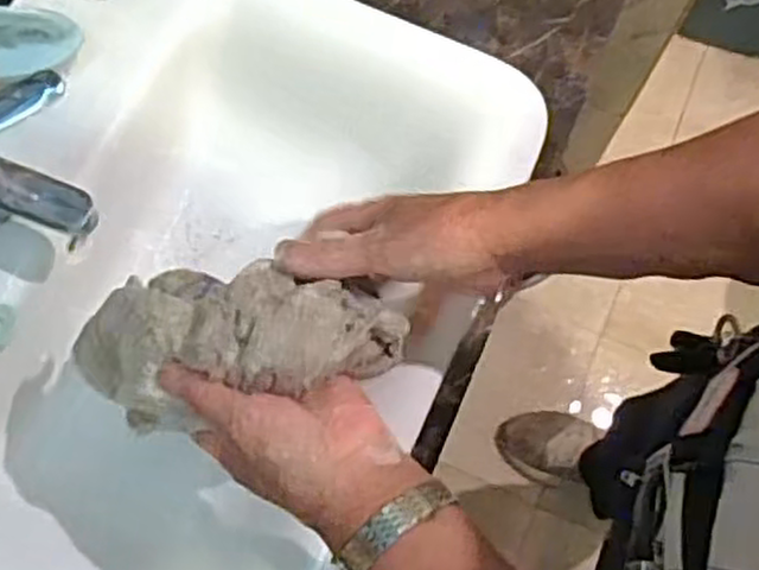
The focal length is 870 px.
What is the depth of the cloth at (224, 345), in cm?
51.3
